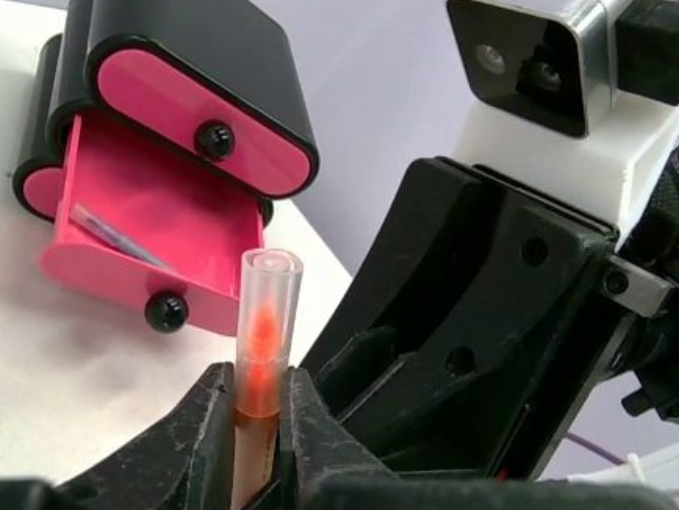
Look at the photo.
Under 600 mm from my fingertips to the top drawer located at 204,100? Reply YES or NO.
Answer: YES.
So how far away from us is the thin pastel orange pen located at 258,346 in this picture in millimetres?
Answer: Roughly 137 mm.
